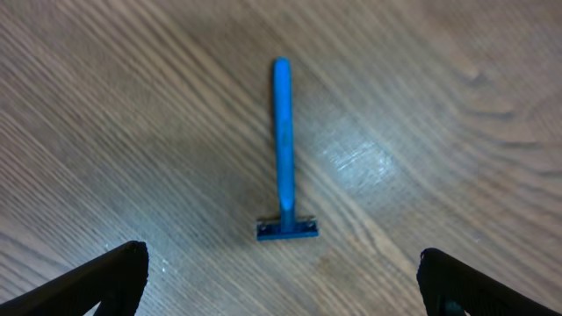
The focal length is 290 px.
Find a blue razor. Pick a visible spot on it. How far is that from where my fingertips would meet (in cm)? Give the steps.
Where the fingertips would meet: pixel (279, 259), depth ≈ 9.5 cm
Blue razor: pixel (290, 227), depth ≈ 17.9 cm
Forward = object depth − fingertip depth = 17.9 − 9.5 = 8.4 cm
Right of the fingertips ≈ 0.6 cm
Down from the fingertips ≈ 1.0 cm
Total distance = √(forward² + right² + down²) = √(8.4² + 0.6² + 1.0²) = 8.5 cm
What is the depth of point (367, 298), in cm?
20.6
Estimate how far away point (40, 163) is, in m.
0.178
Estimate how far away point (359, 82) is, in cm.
18.6
